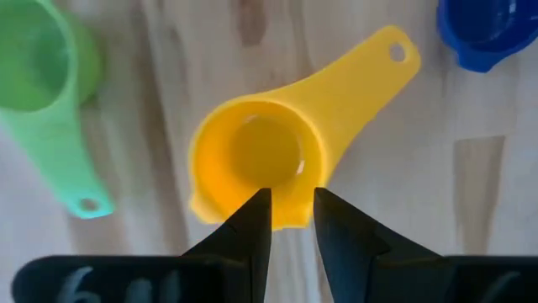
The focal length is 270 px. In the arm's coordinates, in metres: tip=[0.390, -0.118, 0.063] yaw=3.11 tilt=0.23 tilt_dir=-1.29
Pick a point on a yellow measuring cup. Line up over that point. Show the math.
Yellow measuring cup: pixel (261, 160)
Spot straight below the gripper: (294, 170)
Error right in the picture ~ -0.021 m
Error up in the picture ~ 0.006 m
Picture right, in the arm's axes = (cos(yaw), sin(yaw)) = (cos(3.11), sin(3.11)) = (-1.000, 0.032)
Picture up, in the arm's axes = (-sin(yaw), cos(yaw)) = (-0.032, -1.000)
Move = error right * picture right + error up * picture up = -0.021 * (-1.000, 0.032) + 0.006 * (-0.032, -1.000) = (0.021, -0.007) m
Target = tip + move = (0.390, -0.118) + (0.021, -0.007) = (0.411, -0.125) m
Length of the move = sqrt(0.021**2 + (-0.007)**2) = 0.022 m
Lined up already (within 0.02 m)? 0.022 >= 0.02, so no
